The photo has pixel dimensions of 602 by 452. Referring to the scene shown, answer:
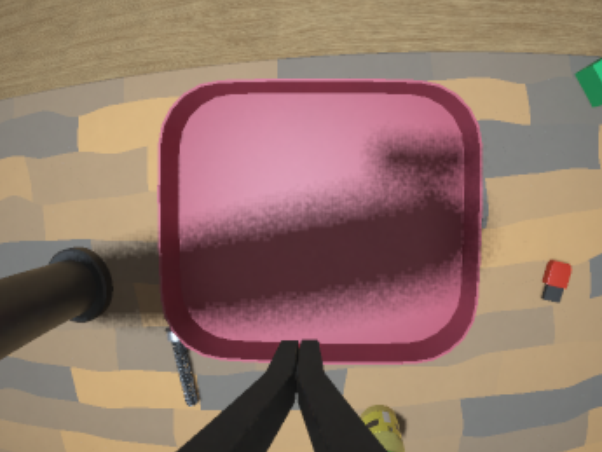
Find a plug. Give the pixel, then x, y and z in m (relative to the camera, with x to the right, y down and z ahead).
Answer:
[555,280], at (0.283, 0.064, 0.452)

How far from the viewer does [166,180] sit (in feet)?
1.476

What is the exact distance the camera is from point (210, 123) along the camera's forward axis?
0.479m

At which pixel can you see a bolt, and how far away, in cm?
[182,369], 48.9 cm

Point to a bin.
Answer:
[320, 219]

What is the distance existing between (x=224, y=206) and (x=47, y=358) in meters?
0.324

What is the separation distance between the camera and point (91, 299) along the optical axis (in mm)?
479

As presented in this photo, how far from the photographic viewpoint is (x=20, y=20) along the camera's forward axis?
4.720ft

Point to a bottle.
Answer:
(386,430)

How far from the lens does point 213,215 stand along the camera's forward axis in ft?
1.599

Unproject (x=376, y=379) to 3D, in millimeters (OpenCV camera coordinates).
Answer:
(83, 175, 492)

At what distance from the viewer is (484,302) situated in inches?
18.72

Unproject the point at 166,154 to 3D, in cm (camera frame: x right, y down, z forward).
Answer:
(-13.7, -7.1, 44.7)

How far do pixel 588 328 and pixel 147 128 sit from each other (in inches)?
22.61

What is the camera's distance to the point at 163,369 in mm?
512

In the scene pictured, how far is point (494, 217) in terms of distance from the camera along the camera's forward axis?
467mm
